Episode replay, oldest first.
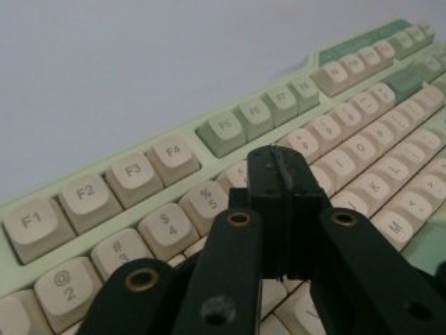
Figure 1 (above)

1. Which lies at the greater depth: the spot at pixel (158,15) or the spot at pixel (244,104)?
the spot at pixel (158,15)
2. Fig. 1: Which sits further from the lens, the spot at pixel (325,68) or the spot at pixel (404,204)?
the spot at pixel (325,68)
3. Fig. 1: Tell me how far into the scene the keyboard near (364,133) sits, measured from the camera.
16.2 cm
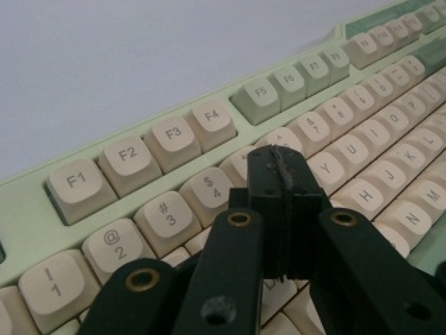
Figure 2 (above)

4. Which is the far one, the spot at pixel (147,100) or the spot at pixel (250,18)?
the spot at pixel (250,18)
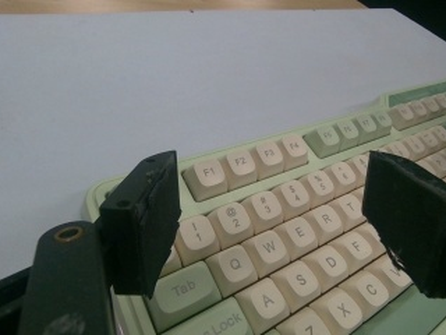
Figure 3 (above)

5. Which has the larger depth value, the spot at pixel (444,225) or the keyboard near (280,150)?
the keyboard near (280,150)
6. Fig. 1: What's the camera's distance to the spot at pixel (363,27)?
30.1 cm
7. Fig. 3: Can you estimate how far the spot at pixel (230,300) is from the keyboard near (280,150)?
9.0 cm
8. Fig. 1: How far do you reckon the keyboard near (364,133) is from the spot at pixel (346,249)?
11.9 cm
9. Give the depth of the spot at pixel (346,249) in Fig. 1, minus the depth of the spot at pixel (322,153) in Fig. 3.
-12.5 cm
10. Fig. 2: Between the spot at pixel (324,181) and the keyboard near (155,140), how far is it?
7.0 cm
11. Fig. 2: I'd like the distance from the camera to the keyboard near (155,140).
11.6 cm
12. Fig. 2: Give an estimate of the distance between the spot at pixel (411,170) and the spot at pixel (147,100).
14.7 cm
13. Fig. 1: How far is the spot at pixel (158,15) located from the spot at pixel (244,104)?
16.6 cm
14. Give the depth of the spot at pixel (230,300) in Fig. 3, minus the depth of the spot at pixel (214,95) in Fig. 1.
-9.2 cm
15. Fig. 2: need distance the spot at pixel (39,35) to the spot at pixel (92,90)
6.3 cm
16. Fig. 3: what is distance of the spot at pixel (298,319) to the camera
12.1 cm
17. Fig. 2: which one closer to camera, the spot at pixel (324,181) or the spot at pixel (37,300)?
the spot at pixel (37,300)
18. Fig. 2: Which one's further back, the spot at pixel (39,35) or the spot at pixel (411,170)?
the spot at pixel (39,35)
